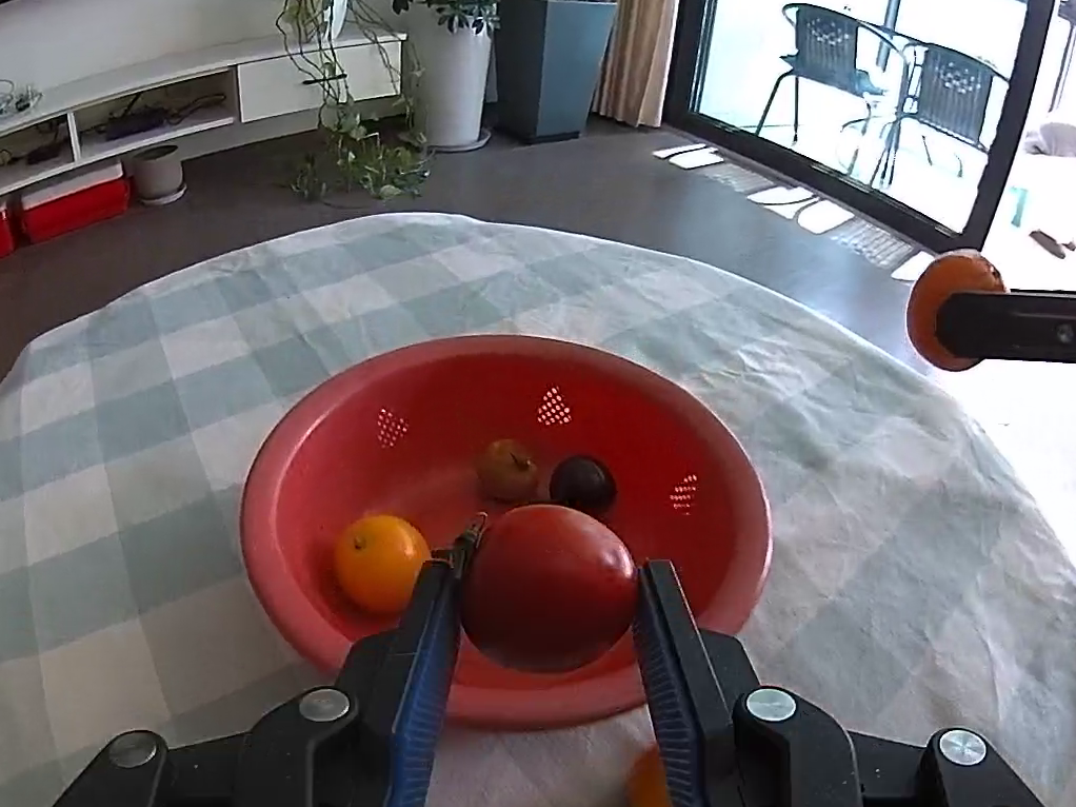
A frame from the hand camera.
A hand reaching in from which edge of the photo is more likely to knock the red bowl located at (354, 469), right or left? left
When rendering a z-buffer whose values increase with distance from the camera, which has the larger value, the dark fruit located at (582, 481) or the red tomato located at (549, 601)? the dark fruit
